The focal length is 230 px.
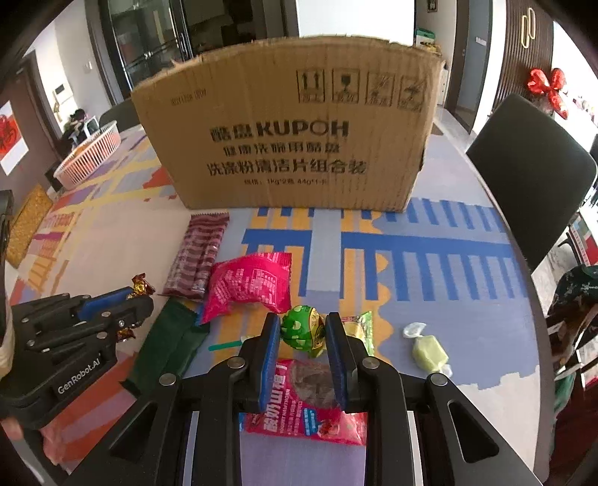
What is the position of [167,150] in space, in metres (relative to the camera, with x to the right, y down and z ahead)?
(-0.119, -0.095, 0.162)

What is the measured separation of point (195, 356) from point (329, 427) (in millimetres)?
107

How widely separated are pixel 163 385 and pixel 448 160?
14.82 inches

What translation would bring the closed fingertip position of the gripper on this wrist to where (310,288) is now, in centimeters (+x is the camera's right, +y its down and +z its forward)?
(0.5, -1.3, 4.5)

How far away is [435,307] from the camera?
0.154m

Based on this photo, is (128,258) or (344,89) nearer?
(344,89)

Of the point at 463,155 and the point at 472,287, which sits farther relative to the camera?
the point at 463,155

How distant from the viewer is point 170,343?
14.6 centimetres

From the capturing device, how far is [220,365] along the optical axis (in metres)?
0.074

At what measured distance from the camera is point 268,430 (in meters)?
0.105

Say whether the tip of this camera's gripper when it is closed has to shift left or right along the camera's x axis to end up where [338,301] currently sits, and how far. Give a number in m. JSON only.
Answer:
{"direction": "right", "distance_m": 0.025}

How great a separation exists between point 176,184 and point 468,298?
0.289 meters

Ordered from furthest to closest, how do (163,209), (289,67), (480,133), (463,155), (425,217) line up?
(480,133) → (463,155) → (163,209) → (425,217) → (289,67)

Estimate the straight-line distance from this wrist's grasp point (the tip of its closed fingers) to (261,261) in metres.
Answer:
0.054

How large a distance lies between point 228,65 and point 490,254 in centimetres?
27.2

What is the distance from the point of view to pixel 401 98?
0.364 feet

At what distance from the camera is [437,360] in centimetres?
12.3

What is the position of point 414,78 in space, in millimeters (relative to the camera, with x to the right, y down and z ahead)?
(69, -110, 97)

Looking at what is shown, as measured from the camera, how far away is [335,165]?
169 millimetres

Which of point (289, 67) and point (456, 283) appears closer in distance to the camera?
point (289, 67)

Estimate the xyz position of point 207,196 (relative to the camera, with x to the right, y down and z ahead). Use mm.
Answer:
(-96, -61, 214)

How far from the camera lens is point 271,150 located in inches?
6.41

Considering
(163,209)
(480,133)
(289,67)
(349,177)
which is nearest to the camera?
(289,67)

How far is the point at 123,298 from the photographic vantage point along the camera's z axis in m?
0.142

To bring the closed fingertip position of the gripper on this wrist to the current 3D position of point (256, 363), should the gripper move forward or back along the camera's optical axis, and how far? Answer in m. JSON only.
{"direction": "back", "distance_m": 0.050}

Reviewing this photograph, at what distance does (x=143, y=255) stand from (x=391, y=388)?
0.252 m

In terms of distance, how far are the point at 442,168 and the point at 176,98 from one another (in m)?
0.309
